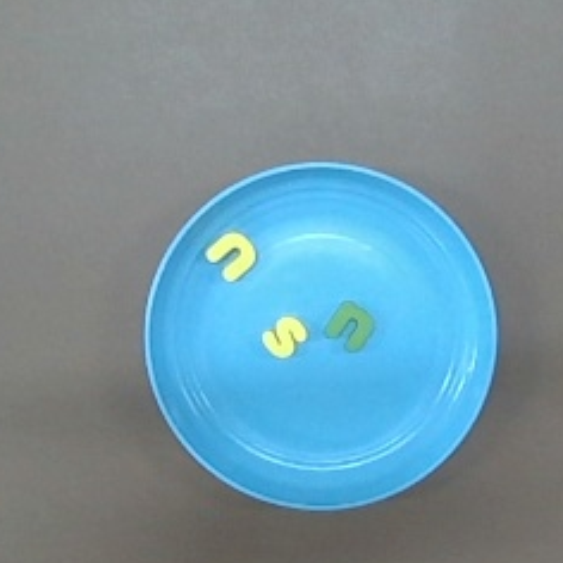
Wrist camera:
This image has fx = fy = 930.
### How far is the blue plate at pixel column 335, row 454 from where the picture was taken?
55 centimeters.

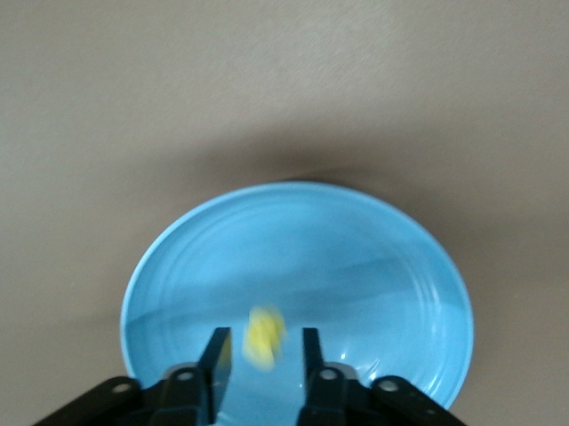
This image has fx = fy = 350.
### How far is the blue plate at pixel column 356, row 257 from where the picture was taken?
19 centimeters.

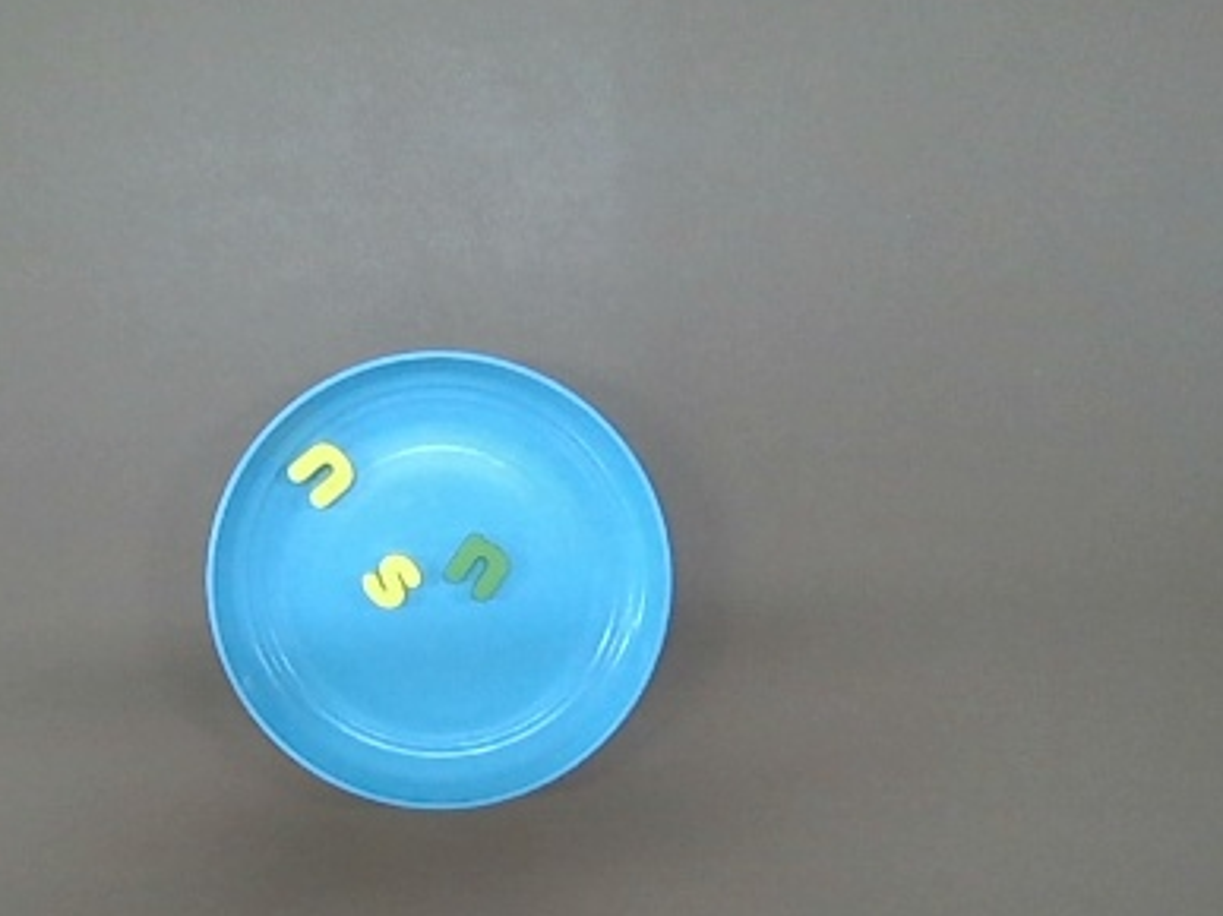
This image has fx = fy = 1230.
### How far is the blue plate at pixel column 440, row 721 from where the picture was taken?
55 centimeters.

